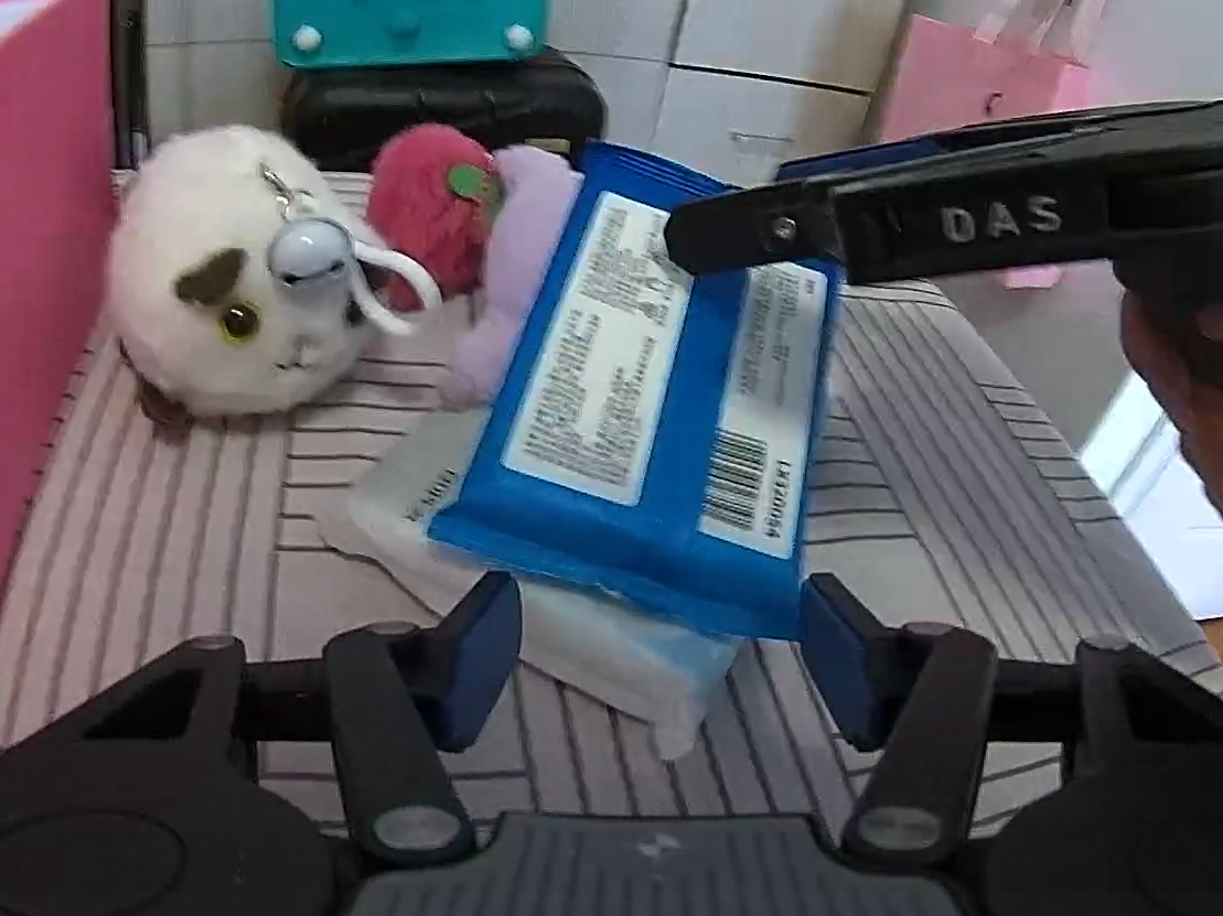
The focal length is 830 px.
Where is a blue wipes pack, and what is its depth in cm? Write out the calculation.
Position in the image: (650, 392)
Edge pixels: (518, 342), (816, 438)
Size in pixels = sqrt((816 - 518)**2 + (438 - 342)**2) = 313 px
True size ~ 7.2 cm
Depth = focal length * true size / size in pixels = 830 * 7.2 / 313 = 19.1 cm
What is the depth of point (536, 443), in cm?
16.9
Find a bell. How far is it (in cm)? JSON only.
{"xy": [307, 252], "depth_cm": 16.9}
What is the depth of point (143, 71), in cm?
81.2
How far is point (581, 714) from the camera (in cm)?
16.3
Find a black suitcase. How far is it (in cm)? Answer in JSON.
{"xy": [440, 100], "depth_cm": 75.9}
